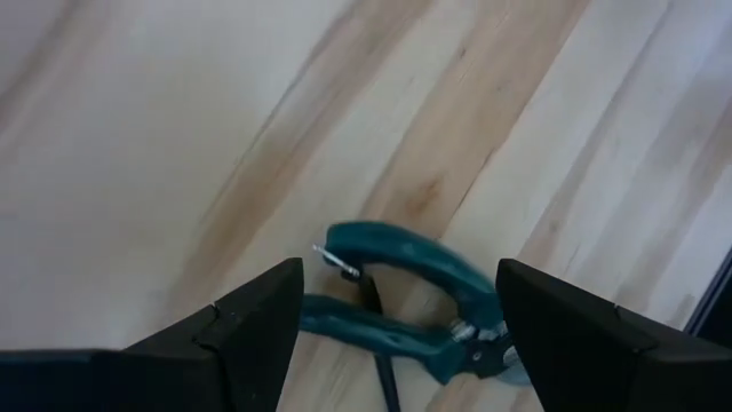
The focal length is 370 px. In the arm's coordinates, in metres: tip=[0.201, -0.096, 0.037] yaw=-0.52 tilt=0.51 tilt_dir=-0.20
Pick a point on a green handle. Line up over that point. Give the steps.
Green handle: at (332, 318)
Going straight down, the gripper lands at: (359, 248)
Error right in the picture ≈ -0.011 m
Error up in the picture ≈ -0.025 m
Picture right, in the arm's axes = (cos(yaw), sin(yaw)) = (cos(-0.52), sin(-0.52)) = (0.868, -0.497)
Picture up, in the arm's axes = (-sin(yaw), cos(yaw)) = (0.497, 0.868)
Move = error right × picture right + error up × picture up = -0.011 × (0.868, -0.497) + (-0.025) × (0.497, 0.868) = (-0.022, -0.016) m
Goal = tip + move = (0.201, -0.096) + (-0.022, -0.016) = (0.179, -0.112) m
Length of the move = √((-0.022)² + (-0.016)²) = 0.027 m
Already lined up (within 0.02 m)? 0.027 ≥ 0.02, so no
